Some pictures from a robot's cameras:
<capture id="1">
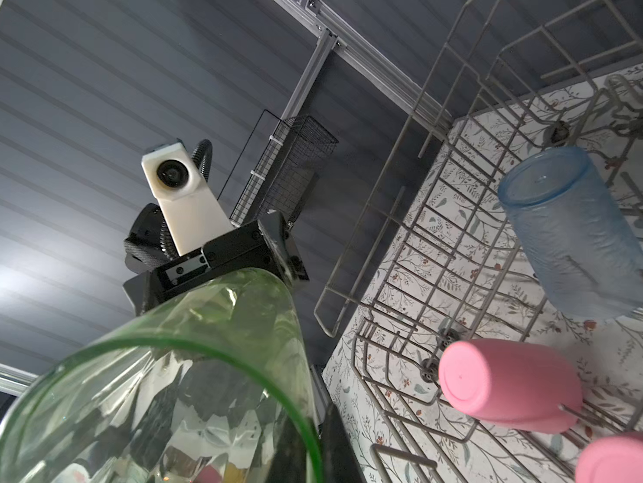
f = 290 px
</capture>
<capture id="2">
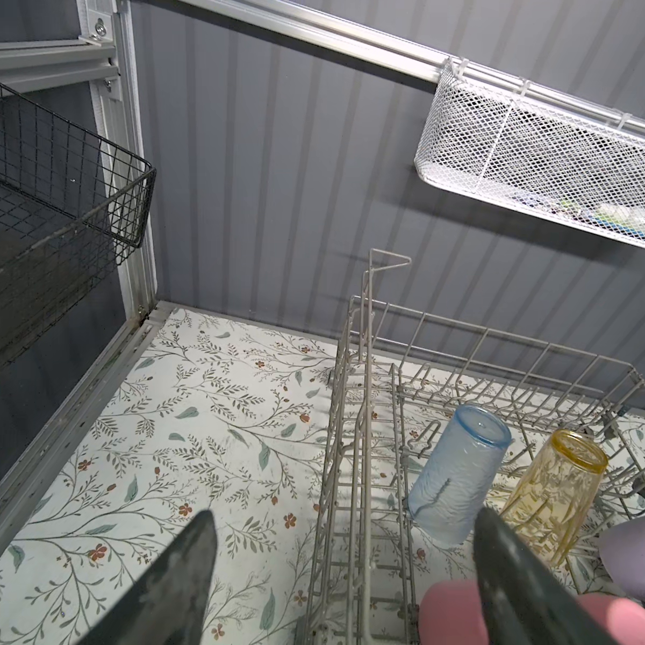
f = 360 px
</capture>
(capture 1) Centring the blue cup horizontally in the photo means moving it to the left.
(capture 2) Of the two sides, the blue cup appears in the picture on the right.
